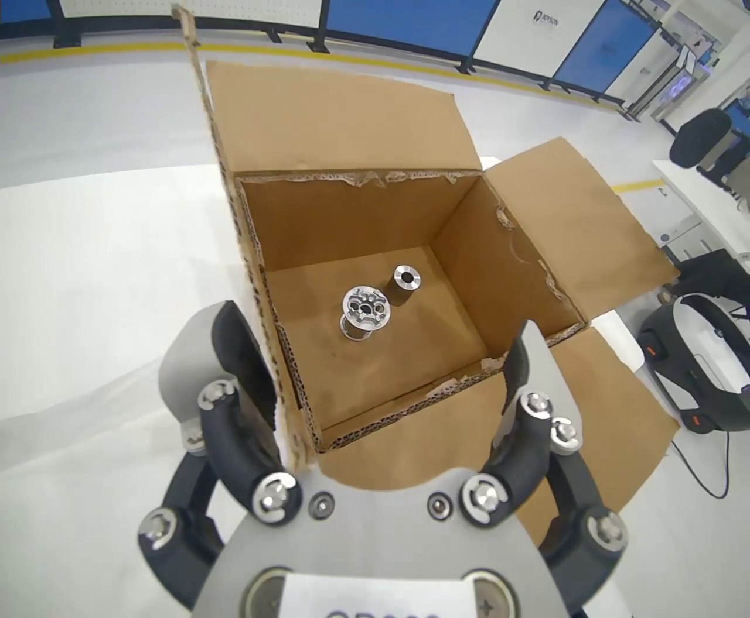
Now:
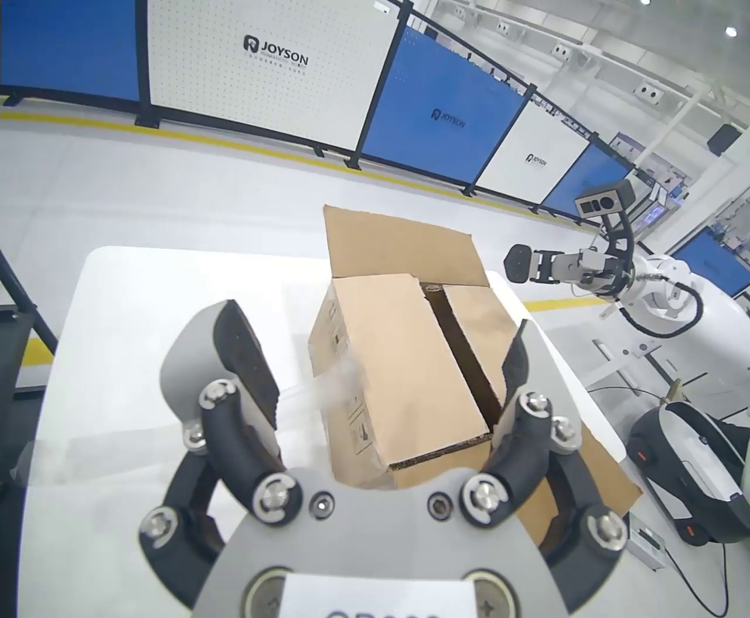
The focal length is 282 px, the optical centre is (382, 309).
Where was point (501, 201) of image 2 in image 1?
[505, 77]
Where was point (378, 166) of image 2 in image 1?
[350, 45]
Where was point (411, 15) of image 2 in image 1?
out of view
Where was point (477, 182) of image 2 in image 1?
[475, 54]
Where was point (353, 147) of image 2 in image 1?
[315, 23]
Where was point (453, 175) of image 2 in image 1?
[445, 48]
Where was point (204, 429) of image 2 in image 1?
on the gripper
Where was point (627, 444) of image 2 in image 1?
[640, 343]
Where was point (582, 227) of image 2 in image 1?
[600, 104]
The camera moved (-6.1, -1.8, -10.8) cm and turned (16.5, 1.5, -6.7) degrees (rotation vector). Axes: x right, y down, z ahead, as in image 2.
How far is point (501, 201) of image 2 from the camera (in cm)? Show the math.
Same point in image 1: (505, 77)
Lens distortion: too large to triangulate
Depth by eye ≈ 357.7 cm
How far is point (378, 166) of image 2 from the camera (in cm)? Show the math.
Same point in image 1: (350, 45)
Lens distortion: too large to triangulate
Depth by eye ≈ 269.8 cm
